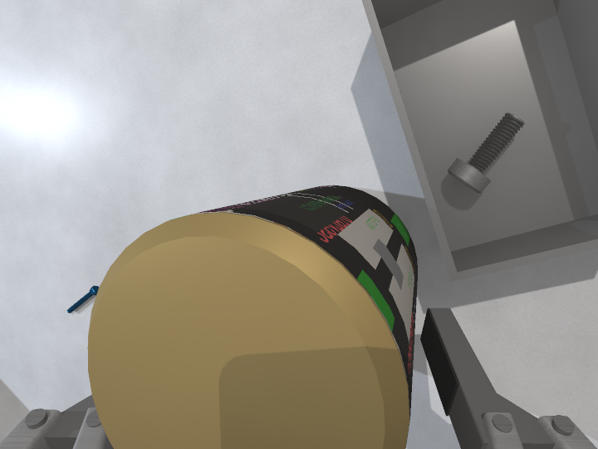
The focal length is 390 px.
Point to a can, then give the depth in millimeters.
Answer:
(260, 328), 73 millimeters

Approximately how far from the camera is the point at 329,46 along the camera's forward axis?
16.8 centimetres

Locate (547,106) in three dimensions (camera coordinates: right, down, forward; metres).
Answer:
(0.093, -0.044, 0.145)

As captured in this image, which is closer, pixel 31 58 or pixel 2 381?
pixel 31 58

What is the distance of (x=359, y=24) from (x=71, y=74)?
157 mm

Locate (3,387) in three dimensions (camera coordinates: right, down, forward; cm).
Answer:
(-20.3, 11.1, 26.7)

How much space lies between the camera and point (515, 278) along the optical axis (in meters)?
0.159

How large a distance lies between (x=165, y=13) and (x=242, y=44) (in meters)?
0.044

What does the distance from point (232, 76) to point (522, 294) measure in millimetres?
159

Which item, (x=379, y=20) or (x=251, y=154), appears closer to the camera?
(x=379, y=20)

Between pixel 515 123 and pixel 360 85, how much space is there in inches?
2.47

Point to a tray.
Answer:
(468, 97)

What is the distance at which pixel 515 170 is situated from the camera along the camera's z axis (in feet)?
0.495

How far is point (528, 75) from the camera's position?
14.5 centimetres

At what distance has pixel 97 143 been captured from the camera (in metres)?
0.213

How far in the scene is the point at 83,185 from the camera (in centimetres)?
22.0

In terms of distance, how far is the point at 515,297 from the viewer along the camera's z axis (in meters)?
0.160

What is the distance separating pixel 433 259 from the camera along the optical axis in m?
0.168

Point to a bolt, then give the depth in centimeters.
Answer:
[486,154], 14.4 centimeters
